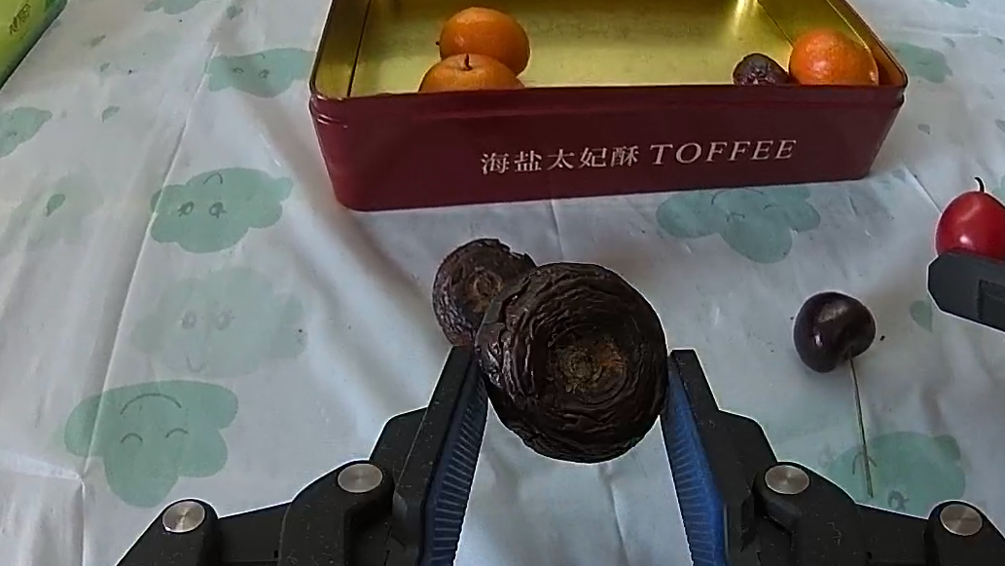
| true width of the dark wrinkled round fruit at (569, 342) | 3.5 cm |
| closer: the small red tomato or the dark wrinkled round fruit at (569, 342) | the dark wrinkled round fruit |
